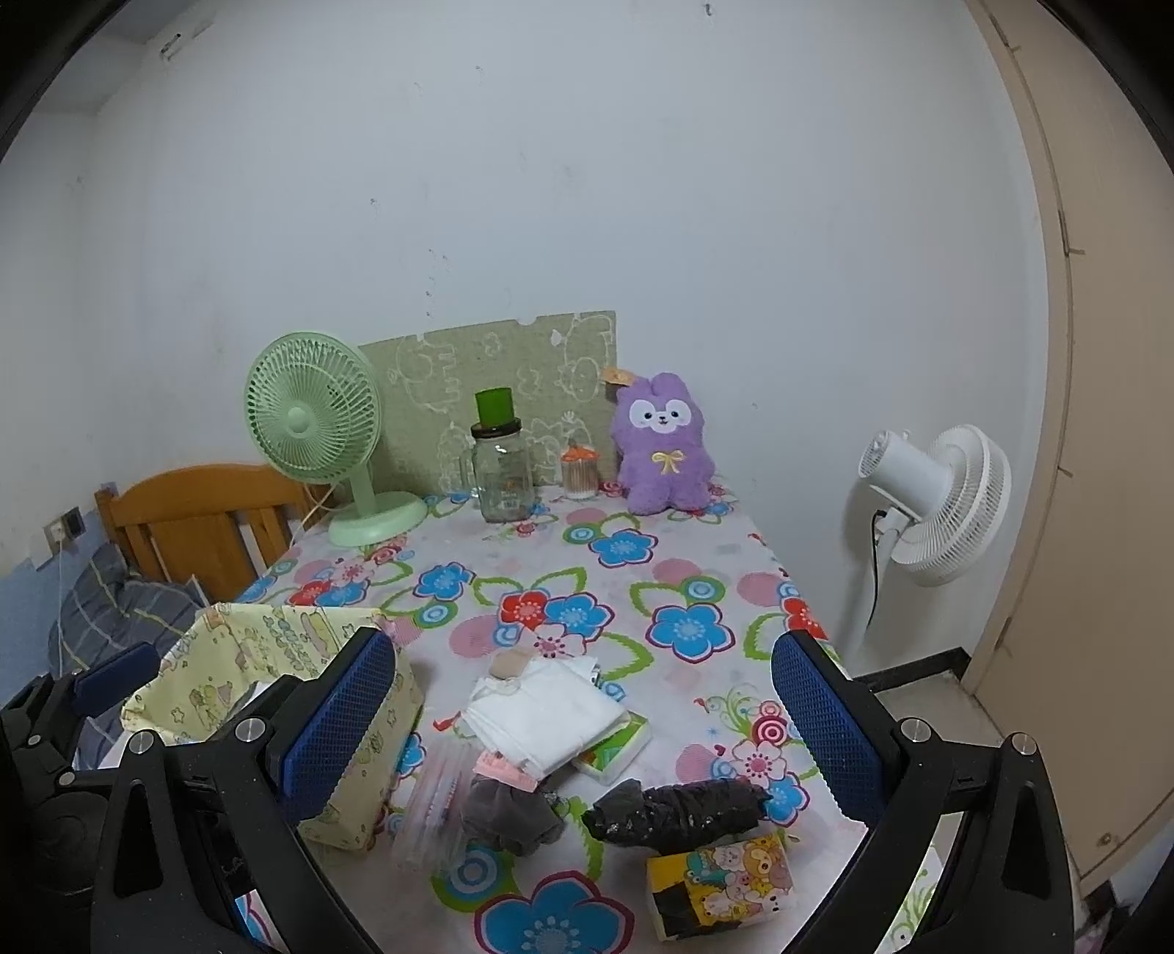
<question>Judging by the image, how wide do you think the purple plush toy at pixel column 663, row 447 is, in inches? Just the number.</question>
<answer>5.0</answer>
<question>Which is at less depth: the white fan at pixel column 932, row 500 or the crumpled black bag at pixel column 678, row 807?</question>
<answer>crumpled black bag</answer>
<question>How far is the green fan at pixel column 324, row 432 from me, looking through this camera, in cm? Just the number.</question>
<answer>51.6</answer>
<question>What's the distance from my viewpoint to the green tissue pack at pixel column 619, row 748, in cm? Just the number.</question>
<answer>26.5</answer>
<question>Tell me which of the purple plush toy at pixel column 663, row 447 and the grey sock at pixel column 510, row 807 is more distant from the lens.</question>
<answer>purple plush toy</answer>
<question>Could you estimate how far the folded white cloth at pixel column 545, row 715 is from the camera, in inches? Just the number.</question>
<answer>9.9</answer>
